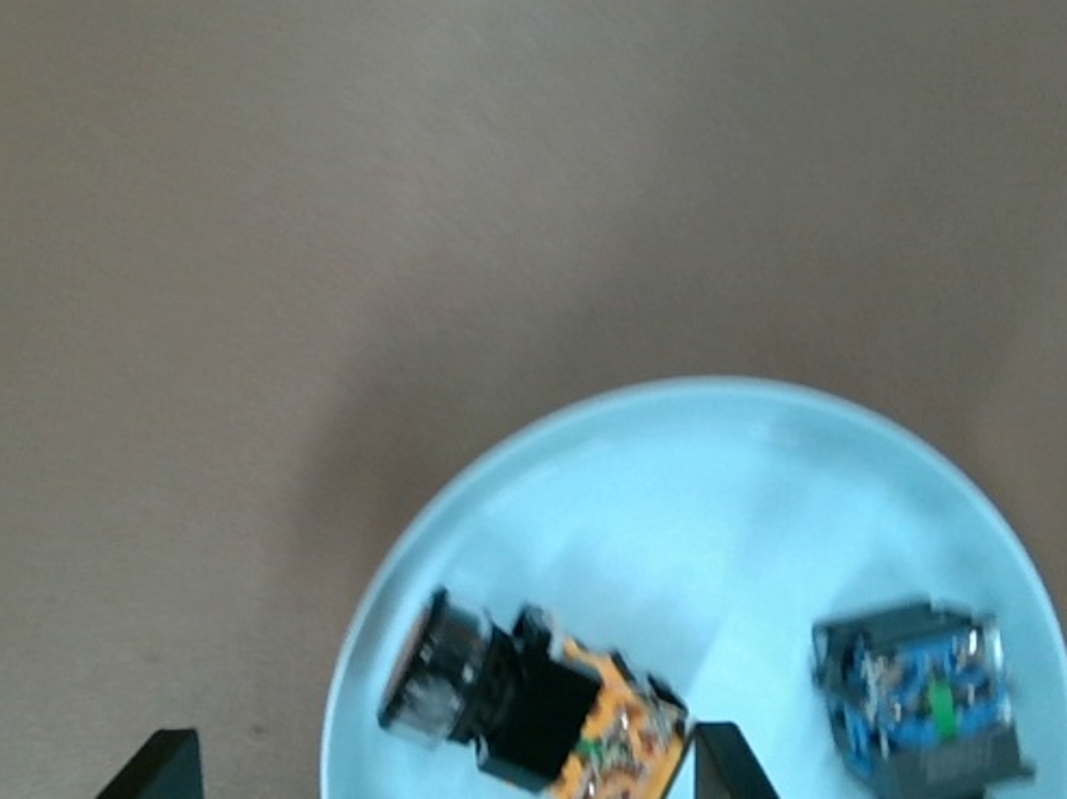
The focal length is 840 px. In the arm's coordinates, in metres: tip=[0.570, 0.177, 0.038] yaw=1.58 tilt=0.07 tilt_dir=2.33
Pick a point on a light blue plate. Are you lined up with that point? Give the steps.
Light blue plate: pixel (687, 517)
Spot straight below the gripper: (454, 696)
Offset right in the picture ≈ 0.060 m
Offset up in the picture ≈ 0.036 m
Picture right, in the arm's axes = (cos(yaw), sin(yaw)) = (cos(1.58), sin(1.58)) = (-0.009, 1.000)
Picture up, in the arm's axes = (-sin(yaw), cos(yaw)) = (-1.000, -0.009)
Move = offset right * picture right + offset up * picture up = 0.060 * (-0.009, 1.000) + 0.036 * (-1.000, -0.009) = (-0.037, 0.060) m
New position = tip + move = (0.570, 0.177) + (-0.037, 0.060) = (0.533, 0.237) m
Length of the move = sqrt((-0.037)^2 + 0.060^2) = 0.070 m
Lined up (within 0.02 m)? 0.070 >= 0.02, so no
